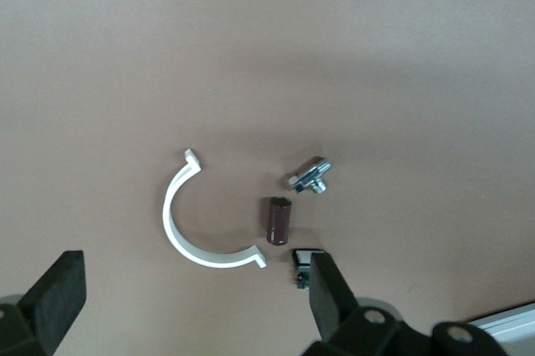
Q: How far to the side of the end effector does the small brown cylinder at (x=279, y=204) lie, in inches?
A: right: 3.5 in
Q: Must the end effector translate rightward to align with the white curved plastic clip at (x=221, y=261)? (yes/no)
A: yes
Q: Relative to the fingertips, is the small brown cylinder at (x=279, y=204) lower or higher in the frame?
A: higher
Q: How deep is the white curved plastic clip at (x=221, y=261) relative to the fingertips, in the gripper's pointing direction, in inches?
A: 14.4 in
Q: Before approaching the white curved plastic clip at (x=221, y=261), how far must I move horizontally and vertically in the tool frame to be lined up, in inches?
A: right: 0.4 in, then down: 6.2 in
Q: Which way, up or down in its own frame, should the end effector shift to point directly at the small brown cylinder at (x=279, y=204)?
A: down
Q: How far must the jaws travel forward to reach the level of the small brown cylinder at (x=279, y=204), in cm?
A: 35.0 cm
